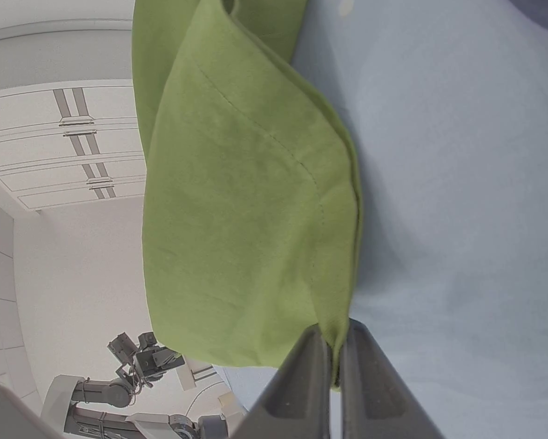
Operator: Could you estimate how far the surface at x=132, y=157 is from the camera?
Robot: 186.3 cm
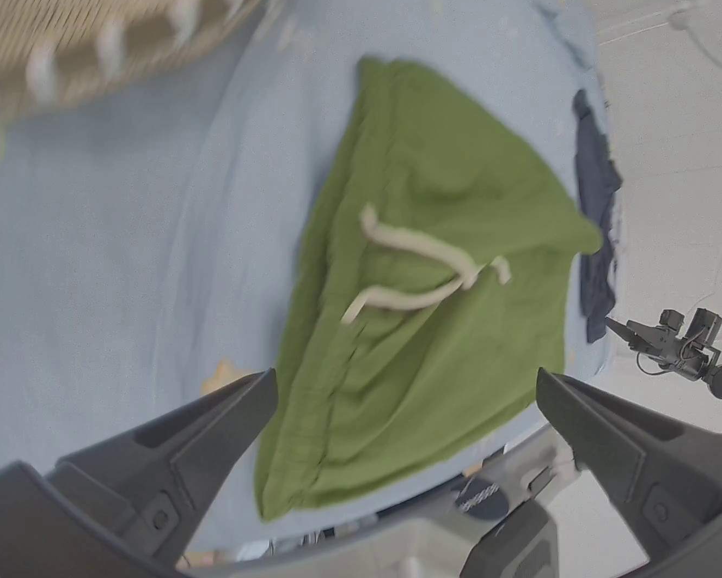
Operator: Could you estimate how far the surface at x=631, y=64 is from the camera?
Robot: 55.9 cm
